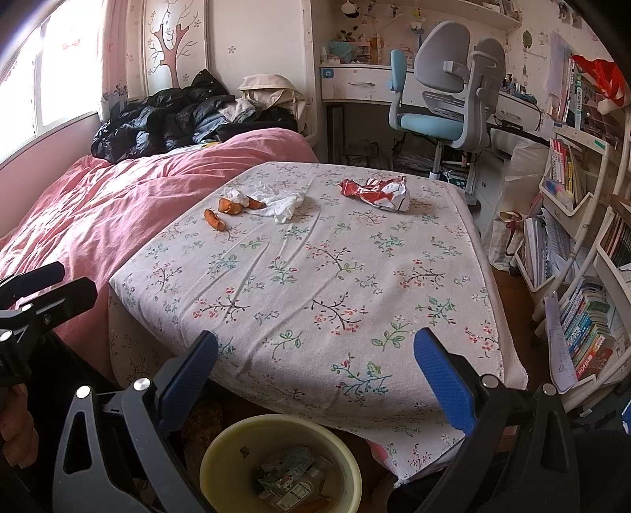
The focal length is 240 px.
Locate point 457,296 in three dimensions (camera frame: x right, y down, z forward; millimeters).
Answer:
(148, 33, 221)

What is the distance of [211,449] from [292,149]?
80.7cm

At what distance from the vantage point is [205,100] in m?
0.918

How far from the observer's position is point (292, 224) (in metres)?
0.351

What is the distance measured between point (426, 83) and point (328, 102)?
0.686 meters

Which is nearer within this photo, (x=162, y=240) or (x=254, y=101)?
(x=162, y=240)

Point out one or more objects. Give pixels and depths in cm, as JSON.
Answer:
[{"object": "floral-clothed table", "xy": [316, 284], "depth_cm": 25.2}, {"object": "crumpled white tissue", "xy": [278, 201], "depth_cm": 38.6}, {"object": "yellow bin", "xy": [278, 466], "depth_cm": 36.1}]

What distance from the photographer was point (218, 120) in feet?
2.894

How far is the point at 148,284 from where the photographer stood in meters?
0.251

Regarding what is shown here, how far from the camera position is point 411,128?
30.60 inches

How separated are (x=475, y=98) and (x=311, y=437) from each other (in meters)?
1.004

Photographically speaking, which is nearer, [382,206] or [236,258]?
[236,258]

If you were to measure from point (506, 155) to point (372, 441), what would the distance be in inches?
42.58

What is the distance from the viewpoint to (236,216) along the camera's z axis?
382 millimetres

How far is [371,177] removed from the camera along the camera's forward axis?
49.5cm

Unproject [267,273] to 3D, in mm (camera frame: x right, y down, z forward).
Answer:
(-54, 9, 268)

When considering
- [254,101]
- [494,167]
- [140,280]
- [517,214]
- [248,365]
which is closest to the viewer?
[248,365]

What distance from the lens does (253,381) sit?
0.213 m
